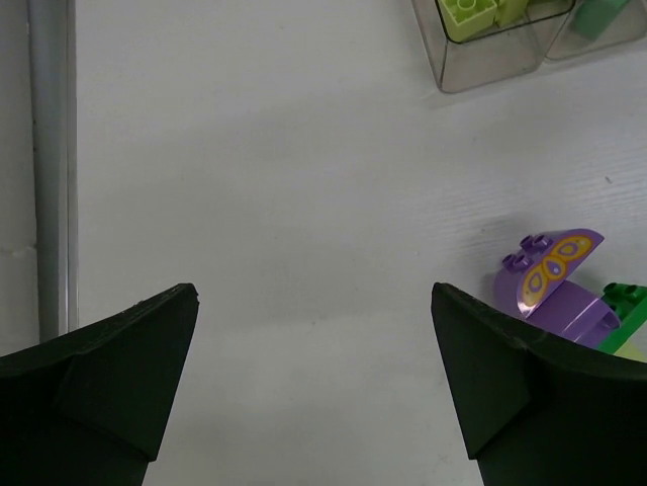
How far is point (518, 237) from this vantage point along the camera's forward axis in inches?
10.75

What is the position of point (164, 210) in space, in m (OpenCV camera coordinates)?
(-0.136, -0.032, 0.330)

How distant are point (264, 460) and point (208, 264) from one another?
0.150m

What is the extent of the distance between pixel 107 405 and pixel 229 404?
0.703ft

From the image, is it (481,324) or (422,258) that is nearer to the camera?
(481,324)

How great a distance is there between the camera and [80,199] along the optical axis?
13.69 inches

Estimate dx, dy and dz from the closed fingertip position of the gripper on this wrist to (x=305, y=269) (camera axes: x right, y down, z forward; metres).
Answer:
(-0.010, 0.000, 0.148)

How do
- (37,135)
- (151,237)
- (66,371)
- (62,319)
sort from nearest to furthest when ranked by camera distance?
(66,371) < (151,237) < (62,319) < (37,135)

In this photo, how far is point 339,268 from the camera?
0.960 ft

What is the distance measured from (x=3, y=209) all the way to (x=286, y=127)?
0.978 feet

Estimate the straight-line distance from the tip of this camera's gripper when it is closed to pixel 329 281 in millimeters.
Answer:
143

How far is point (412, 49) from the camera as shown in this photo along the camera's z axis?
1.028 feet

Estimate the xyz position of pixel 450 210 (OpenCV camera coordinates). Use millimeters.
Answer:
(90, -28, 285)

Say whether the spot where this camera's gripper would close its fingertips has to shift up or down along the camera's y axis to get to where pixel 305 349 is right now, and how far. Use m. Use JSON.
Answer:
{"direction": "down", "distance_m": 0.057}

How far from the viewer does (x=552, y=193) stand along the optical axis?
0.899 feet

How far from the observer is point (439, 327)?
14.0 cm

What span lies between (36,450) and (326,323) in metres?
0.224

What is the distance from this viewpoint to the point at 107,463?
9.1 centimetres

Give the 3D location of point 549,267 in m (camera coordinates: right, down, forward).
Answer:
(0.123, 0.011, 0.216)

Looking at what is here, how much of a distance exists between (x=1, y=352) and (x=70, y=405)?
1.213 ft

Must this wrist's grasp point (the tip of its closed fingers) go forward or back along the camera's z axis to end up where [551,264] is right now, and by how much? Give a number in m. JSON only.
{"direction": "forward", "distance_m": 0.066}

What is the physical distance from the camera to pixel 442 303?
5.41 inches

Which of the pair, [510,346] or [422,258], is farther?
[422,258]

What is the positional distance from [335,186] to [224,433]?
0.200 m

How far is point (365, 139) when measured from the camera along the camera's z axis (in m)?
0.307

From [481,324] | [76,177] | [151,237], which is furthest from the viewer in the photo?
[76,177]

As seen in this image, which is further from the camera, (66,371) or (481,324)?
(481,324)
